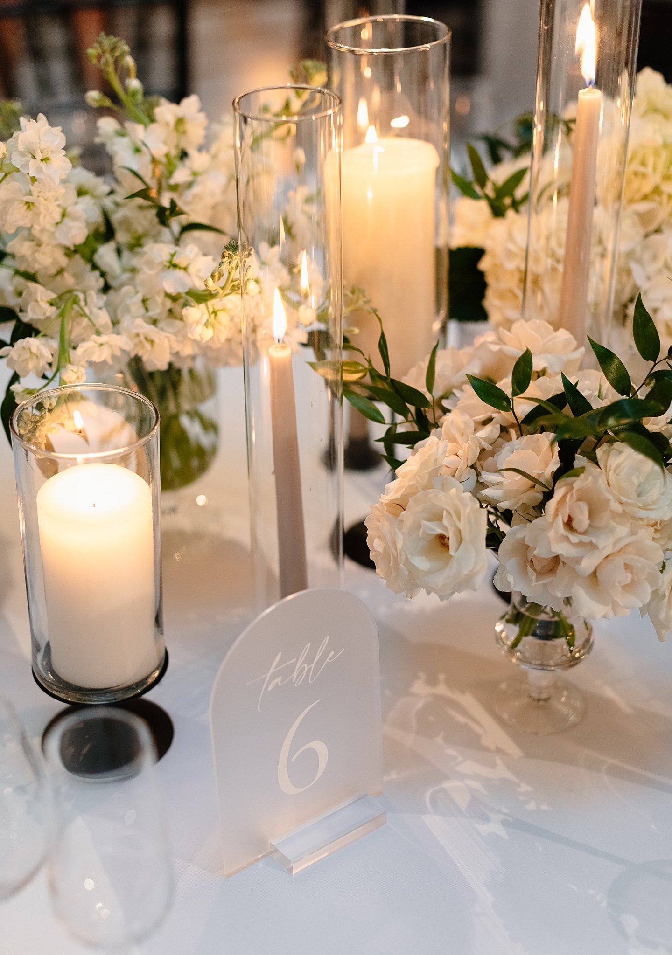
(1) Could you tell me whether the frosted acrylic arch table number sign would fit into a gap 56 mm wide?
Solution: No.
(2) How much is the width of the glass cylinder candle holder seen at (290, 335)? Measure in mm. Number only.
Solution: 57
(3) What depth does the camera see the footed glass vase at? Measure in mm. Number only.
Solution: 945
